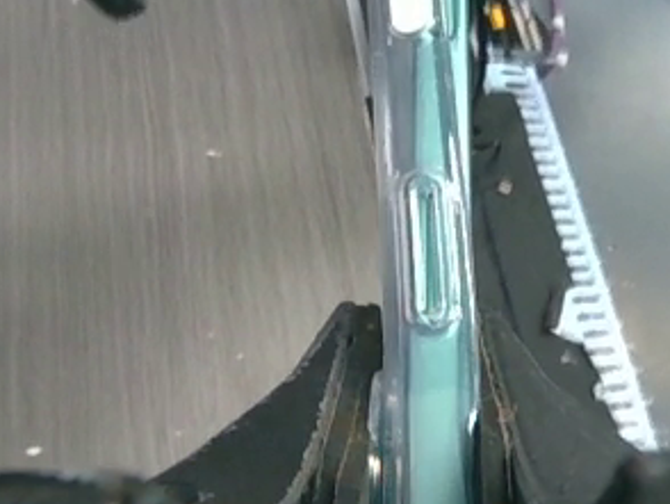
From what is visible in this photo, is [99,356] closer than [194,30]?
Yes

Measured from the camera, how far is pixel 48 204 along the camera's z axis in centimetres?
48.0

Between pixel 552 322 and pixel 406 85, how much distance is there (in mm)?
414

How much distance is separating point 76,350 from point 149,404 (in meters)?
0.044

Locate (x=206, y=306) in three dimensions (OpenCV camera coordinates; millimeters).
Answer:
(-65, 28, 471)

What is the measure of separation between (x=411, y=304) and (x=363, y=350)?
0.022 metres

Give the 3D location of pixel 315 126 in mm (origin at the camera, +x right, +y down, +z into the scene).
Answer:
(-11, -76, 542)

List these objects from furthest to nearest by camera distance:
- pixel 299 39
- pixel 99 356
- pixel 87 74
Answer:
pixel 299 39 > pixel 87 74 > pixel 99 356

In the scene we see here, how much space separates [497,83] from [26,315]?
12.82 inches

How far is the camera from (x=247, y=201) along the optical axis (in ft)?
1.659

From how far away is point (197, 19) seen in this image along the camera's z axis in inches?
22.12

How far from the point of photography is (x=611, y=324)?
516mm

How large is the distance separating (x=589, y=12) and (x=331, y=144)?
0.248 meters

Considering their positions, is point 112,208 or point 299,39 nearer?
point 112,208

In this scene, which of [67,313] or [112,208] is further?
[112,208]

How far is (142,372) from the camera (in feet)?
1.466

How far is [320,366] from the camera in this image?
4.51 inches

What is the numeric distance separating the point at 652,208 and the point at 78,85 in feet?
1.183

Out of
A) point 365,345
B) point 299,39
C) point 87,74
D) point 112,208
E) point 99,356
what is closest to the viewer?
point 365,345

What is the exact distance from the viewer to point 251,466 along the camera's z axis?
0.274 ft

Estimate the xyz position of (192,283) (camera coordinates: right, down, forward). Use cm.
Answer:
(-7.2, 1.6, 47.5)

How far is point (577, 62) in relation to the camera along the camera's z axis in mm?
618

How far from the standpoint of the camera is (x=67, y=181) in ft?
1.602
